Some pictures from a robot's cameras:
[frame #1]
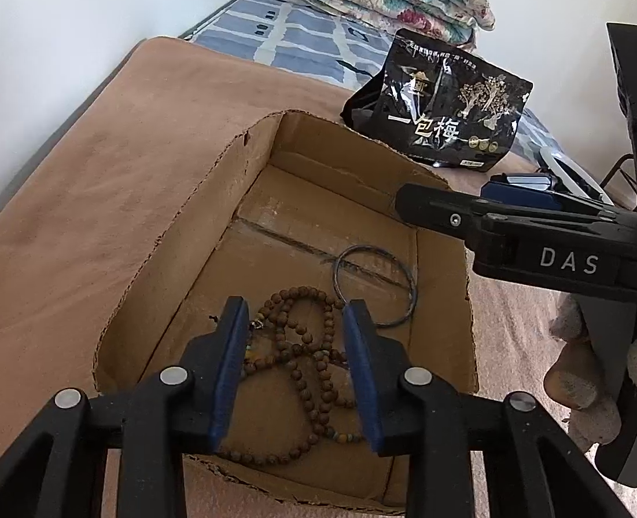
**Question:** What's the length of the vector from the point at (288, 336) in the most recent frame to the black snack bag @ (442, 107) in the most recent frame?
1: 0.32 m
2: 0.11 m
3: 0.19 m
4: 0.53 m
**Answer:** 1

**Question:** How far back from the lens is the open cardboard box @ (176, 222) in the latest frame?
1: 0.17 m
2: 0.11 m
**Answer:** 1

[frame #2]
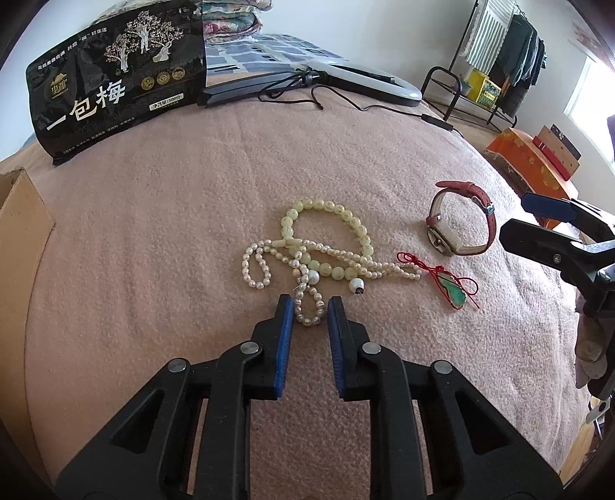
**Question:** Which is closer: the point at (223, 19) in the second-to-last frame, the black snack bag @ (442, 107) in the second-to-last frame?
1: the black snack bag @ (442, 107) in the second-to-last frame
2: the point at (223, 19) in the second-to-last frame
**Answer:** 1

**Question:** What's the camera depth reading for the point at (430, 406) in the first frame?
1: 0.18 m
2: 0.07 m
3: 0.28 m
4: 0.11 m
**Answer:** 2

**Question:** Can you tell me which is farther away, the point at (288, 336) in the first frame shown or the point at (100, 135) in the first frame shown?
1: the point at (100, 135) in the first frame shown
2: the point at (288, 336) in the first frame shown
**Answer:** 1

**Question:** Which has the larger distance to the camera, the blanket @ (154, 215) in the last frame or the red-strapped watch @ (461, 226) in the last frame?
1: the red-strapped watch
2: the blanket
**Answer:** 1

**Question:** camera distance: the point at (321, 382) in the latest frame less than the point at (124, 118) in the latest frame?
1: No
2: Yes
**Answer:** 2

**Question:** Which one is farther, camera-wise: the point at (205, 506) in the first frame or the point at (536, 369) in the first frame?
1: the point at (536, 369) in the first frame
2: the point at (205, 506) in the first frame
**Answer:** 1

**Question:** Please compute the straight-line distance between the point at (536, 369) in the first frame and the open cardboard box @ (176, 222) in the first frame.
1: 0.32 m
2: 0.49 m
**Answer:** 1

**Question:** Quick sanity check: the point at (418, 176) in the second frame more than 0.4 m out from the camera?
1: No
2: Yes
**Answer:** 1

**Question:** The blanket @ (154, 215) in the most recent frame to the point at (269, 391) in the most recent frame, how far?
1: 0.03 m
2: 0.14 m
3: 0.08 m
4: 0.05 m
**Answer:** 2

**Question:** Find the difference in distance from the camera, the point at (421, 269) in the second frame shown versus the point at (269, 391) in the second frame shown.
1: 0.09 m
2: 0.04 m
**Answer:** 1

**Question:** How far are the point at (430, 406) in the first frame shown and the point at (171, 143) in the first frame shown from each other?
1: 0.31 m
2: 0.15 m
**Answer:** 1

